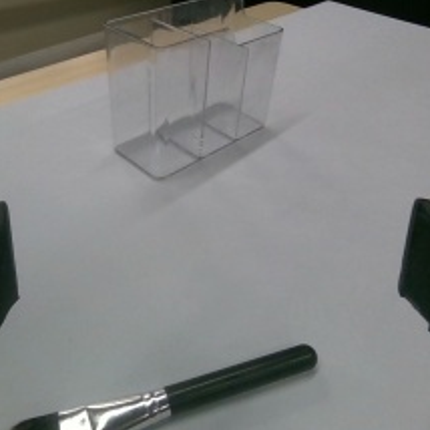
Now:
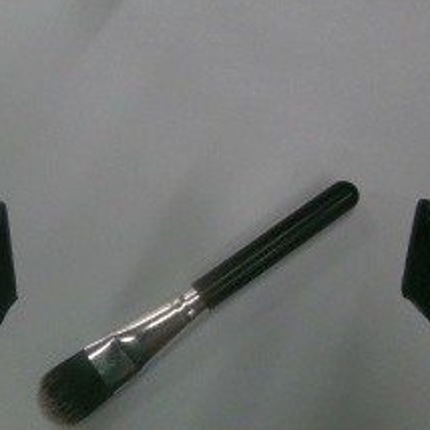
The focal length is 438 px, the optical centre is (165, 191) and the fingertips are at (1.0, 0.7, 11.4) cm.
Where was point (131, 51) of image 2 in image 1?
[171, 228]
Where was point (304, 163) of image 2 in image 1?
[277, 327]
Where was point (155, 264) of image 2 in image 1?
[139, 364]
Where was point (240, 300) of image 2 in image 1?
[202, 415]
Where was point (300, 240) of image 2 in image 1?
[262, 377]
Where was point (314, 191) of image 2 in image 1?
[282, 349]
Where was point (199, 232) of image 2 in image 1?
[182, 355]
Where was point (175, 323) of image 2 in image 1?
[139, 416]
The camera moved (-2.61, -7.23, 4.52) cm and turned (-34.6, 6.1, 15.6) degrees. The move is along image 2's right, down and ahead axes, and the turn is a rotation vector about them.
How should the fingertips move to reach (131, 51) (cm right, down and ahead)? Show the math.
Match in image 1: (171, 228)
Lens distortion: small
Without the rotation = (171, 228) rotated by (34.6, -6.1, -15.6) degrees = (91, -53)
Parallax in y = -53 - 51 = -104 px
Pixels from centre = -53 - 191 = -244 px
Depth = (focal length * move down - pixels from centre * move ahead) / parallax = (438 * (-7.23) - (-244) * 4.52) / (-104) = (-3166.74 - (-1102.88)) / (-104) = -2063.86 / (-104) = 19.8 cm
Right of the camera = (x - centre x) * depth / focal length = (131 - 165) * 19.8 / 438 = -1.5 cm
Down from the camera = (y - centre y) * depth / focal length = (51 - 191) * 19.8 / 438 = -6.3 cm
Offset = (right, down, depth) - fingertips = (-1.5, -6.3, 19.8) - (1.0, 0.7, 11.4) = (-2.5, -7.0, 8.4) cm
Between the fingers? no
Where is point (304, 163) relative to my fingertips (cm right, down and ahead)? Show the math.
Match in image 1: (277, 327)
Lens distortion: small
Without the rotation = (277, 327) rotated by (34.6, -6.1, -15.6) degrees = (224, 28)
Parallax in y = 28 - 163 = -135 px
Pixels from centre = 28 - 191 = -163 px
Depth = (focal length * move down - pixels from centre * move ahead) / parallax = (438 * (-7.23) - (-163) * 4.52) / (-135) = (-3166.74 - (-736.76)) / (-135) = -2429.98 / (-135) = 18.0 cm
Right of the camera = (x - centre x) * depth / focal length = (304 - 165) * 18.0 / 438 = 5.7 cm
Down from the camera = (y - centre y) * depth / focal length = (163 - 191) * 18.0 / 438 = -1.2 cm
Offset = (right, down, depth) - fingertips = (5.7, -1.2, 18.0) - (1.0, 0.7, 11.4) = (4.7, -1.9, 6.6) cm
Between the fingers? no
